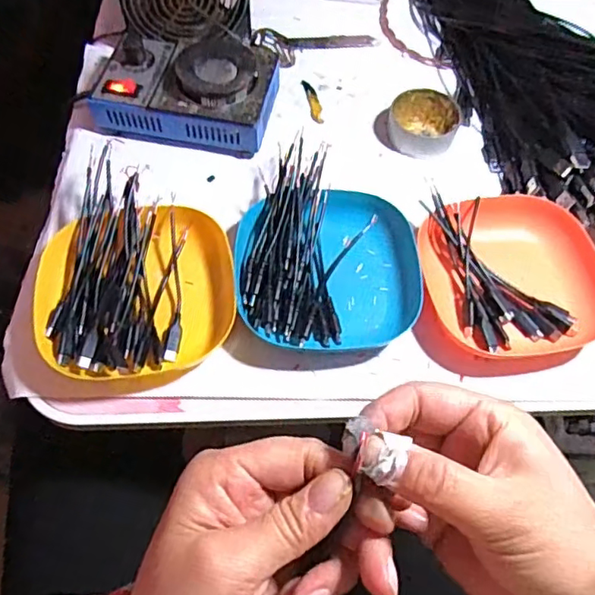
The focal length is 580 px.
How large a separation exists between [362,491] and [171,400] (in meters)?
0.22

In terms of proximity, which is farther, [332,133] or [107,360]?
[332,133]

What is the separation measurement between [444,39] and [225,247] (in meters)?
0.35

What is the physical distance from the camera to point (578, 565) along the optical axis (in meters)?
0.21

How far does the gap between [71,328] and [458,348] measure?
282 millimetres

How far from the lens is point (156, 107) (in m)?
0.50

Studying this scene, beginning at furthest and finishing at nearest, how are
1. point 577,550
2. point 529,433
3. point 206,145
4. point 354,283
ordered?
point 206,145 > point 354,283 > point 529,433 > point 577,550

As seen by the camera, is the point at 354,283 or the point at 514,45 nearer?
the point at 354,283

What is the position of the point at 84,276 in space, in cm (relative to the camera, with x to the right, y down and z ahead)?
(-15.8, -1.6, 43.4)

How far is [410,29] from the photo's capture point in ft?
2.00

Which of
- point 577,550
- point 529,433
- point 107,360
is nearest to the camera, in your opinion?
point 577,550

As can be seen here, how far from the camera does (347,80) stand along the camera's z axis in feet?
1.87

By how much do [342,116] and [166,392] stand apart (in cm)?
30.8

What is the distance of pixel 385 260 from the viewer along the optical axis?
0.46 meters

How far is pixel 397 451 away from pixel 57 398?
0.28 m

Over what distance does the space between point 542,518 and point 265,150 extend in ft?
1.32

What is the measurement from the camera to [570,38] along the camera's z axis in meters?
0.50

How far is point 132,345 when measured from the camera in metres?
0.41

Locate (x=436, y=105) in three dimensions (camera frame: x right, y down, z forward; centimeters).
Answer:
(13.0, -17.9, 53.4)

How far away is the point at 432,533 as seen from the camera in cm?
26.6

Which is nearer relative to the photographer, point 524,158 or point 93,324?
point 93,324

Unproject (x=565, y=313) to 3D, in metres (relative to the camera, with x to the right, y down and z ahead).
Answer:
(0.207, 0.012, 0.437)

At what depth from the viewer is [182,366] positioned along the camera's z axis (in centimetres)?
41.5
